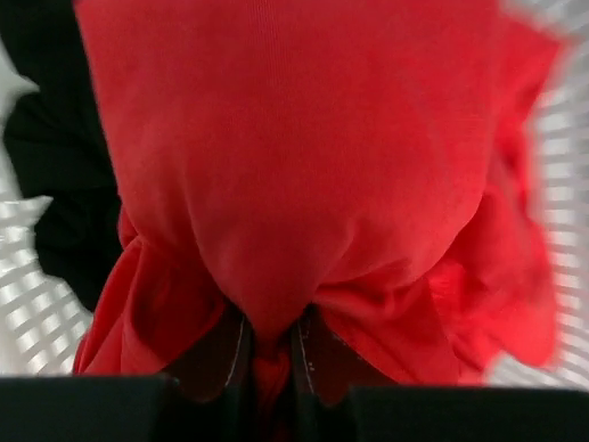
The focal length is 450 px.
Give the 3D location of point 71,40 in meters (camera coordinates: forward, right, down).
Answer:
(0.152, -0.076, -0.062)

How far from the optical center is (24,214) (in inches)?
6.97

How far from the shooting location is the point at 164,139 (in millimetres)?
111

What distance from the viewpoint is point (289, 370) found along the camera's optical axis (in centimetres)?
9.3

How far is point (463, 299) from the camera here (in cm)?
17.6

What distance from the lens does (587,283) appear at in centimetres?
20.2

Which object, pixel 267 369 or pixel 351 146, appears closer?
pixel 267 369

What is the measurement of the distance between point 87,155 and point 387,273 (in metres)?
0.11

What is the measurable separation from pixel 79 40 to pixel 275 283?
0.11m

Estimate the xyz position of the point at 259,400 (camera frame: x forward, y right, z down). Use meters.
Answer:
(0.088, -0.007, 0.036)

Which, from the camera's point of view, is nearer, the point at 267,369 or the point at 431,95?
the point at 267,369

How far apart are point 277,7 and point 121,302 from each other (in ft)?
0.29

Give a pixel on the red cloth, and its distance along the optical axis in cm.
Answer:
(299, 161), 11.4 cm

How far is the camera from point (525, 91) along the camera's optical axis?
0.16 m

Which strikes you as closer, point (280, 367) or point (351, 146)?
point (280, 367)

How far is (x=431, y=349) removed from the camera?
4.97 inches

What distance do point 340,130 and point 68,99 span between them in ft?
0.33

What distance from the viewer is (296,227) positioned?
11.1 cm
